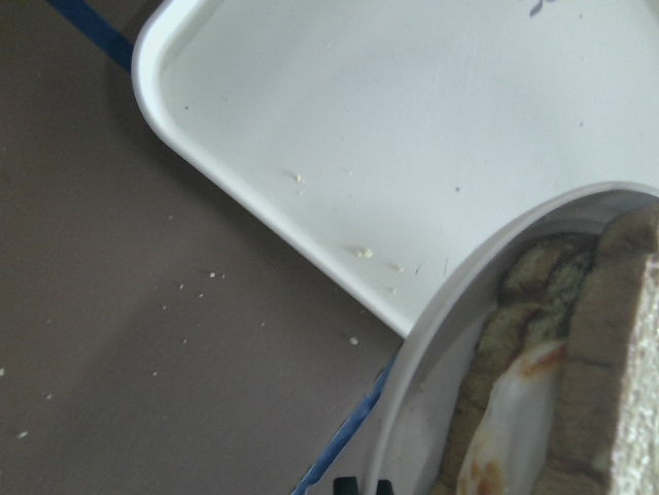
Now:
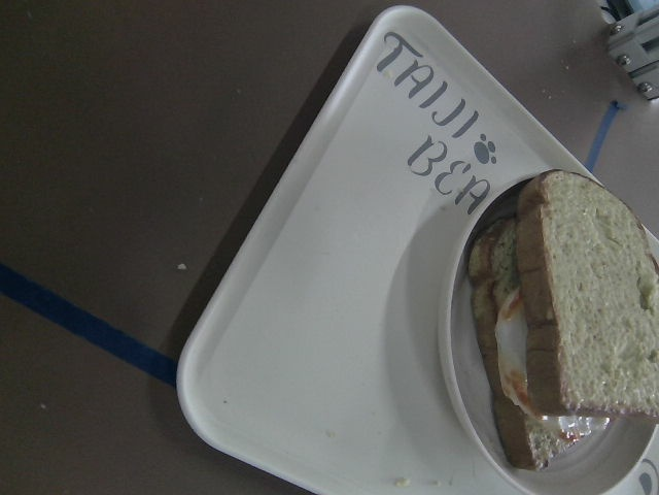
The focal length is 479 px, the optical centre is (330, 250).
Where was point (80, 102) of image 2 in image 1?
out of view
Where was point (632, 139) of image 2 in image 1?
out of view
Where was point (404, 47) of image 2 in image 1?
out of view
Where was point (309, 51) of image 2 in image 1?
out of view
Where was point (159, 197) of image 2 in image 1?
out of view
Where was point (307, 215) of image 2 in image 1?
out of view
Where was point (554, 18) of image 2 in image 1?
out of view
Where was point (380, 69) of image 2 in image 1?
out of view
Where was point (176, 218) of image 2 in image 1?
out of view
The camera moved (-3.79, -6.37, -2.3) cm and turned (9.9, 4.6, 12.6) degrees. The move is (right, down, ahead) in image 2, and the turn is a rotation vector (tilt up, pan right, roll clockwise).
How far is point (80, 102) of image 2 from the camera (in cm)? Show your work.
Match in image 1: out of view, so can't triangulate
Depth by eye: about 20.7 cm
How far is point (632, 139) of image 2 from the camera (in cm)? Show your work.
Match in image 1: out of view, so can't triangulate
Depth by eye: about 39.5 cm
